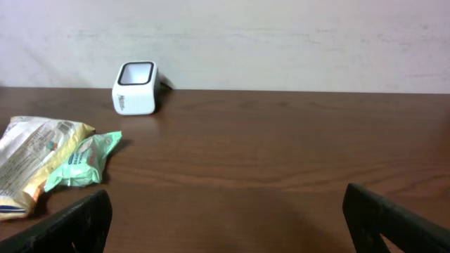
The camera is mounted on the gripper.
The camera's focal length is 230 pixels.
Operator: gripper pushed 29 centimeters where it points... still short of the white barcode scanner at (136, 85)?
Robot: yes
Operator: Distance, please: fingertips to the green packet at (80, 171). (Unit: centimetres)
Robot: 28.6 centimeters
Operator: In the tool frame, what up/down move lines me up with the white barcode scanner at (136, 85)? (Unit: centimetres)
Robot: 5.0 centimeters down
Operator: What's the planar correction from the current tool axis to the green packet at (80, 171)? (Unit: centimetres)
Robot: 19.3 centimeters left and 11.1 centimeters down
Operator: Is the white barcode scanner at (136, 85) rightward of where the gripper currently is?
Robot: no
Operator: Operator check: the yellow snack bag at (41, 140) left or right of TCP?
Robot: left
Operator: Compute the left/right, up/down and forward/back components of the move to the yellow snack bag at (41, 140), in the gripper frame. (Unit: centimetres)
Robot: 26.9 centimeters left, 8.6 centimeters down and 22.0 centimeters forward
